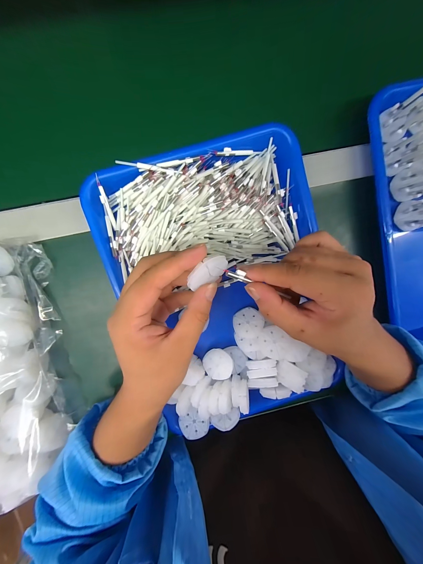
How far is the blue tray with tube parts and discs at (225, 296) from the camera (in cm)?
26.6
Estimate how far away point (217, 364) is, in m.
0.269
